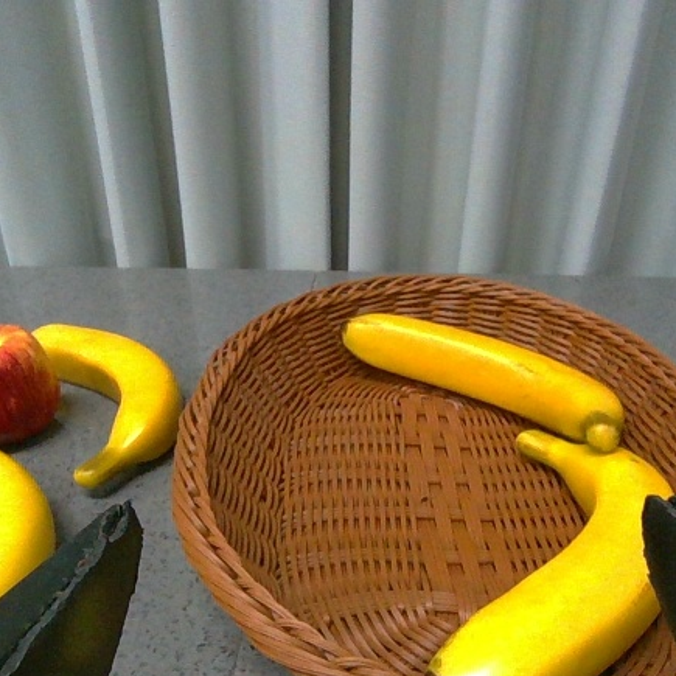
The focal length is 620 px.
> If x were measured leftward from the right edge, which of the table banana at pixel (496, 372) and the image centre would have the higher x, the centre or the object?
the centre
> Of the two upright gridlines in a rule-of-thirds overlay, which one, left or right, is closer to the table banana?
right
